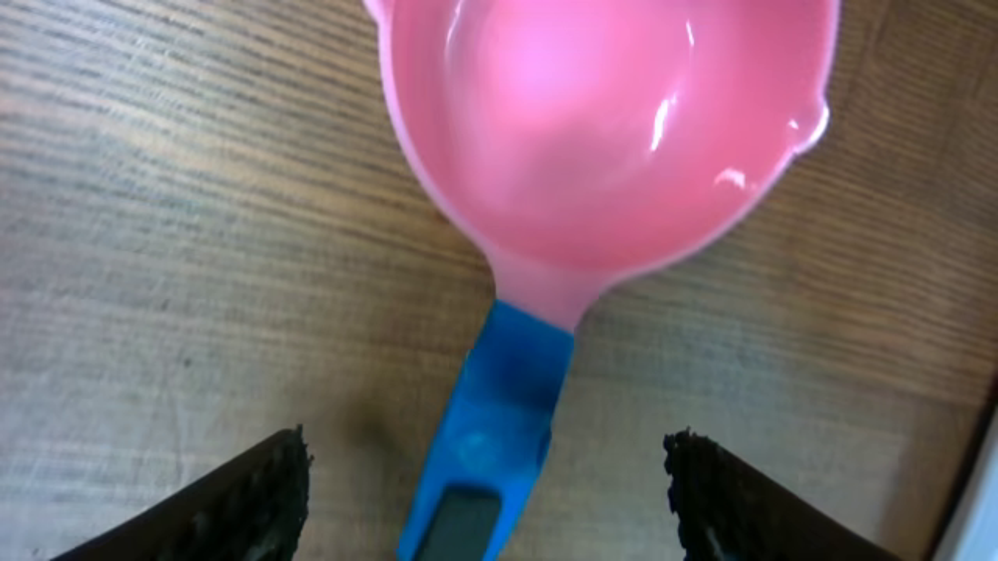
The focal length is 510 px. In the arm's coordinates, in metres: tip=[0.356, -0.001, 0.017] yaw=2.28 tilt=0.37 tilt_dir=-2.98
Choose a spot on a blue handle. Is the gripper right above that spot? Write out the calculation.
Blue handle: pixel (487, 457)
Where the gripper would land: (488, 444)
Gap right in the picture ≈ 0.000 m
Gap up in the picture ≈ -0.004 m
Picture right, in the arm's axes = (cos(yaw), sin(yaw)) = (cos(2.28), sin(2.28)) = (-0.651, 0.759)
Picture up, in the arm's axes = (-sin(yaw), cos(yaw)) = (-0.759, -0.651)
Move = gap right × picture right + gap up × picture up = 0.000 × (-0.651, 0.759) + (-0.004) × (-0.759, -0.651) = (0.003, 0.003) m
New position = tip + move = (0.356, -0.001) + (0.003, 0.003) = (0.359, 0.002) m
Length of the move = √(0.003² + 0.003²) = 0.004 m
Lined up (within 0.02 m)? 0.004 < 0.02, so yes
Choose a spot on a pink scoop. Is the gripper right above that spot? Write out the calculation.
Pink scoop: pixel (604, 119)
Where the gripper would land: (488, 444)
Gap right in the picture ≈ 0.028 m
Gap up in the picture ≈ 0.067 m
Picture right, in the arm's axes = (cos(yaw), sin(yaw)) = (cos(2.28), sin(2.28)) = (-0.651, 0.759)
Picture up, in the arm's axes = (-sin(yaw), cos(yaw)) = (-0.759, -0.651)
Move = gap right × picture right + gap up × picture up = 0.028 × (-0.651, 0.759) + 0.067 × (-0.759, -0.651) = (-0.069, -0.022) m
New position = tip + move = (0.356, -0.001) + (-0.069, -0.022) = (0.287, -0.023) m
Length of the move = √((-0.069)² + (-0.022)²) = 0.072 m
Lined up (within 0.02 m)? 0.072 ≥ 0.02, so no
